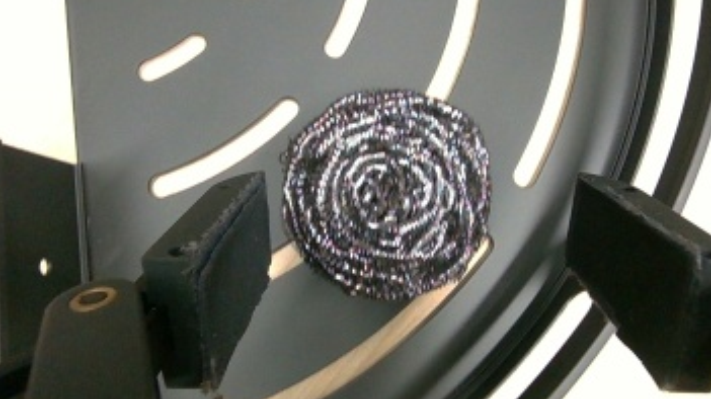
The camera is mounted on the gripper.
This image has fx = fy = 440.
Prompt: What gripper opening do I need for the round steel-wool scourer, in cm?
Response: About 5 cm, judging by the image.

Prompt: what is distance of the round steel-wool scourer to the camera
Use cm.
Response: Depth: 11 cm.

